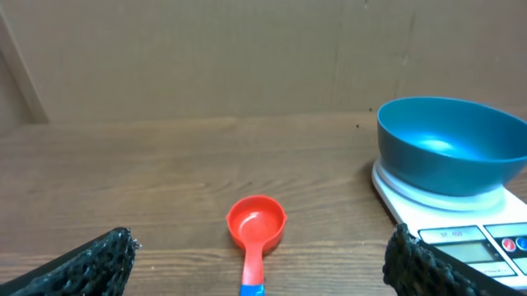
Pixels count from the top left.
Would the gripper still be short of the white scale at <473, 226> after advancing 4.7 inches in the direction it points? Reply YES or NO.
YES
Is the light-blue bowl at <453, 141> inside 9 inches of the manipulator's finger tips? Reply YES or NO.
NO
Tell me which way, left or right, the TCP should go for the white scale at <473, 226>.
right
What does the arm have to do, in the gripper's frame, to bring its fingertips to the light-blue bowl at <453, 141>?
10.7 inches to the right, 3.4 inches down, 10.9 inches forward
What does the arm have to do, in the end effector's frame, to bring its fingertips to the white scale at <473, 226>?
8.9 inches to the right, 5.1 inches down, 5.9 inches forward
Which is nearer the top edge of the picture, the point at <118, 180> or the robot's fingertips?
the point at <118, 180>
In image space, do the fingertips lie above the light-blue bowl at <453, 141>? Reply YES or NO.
NO
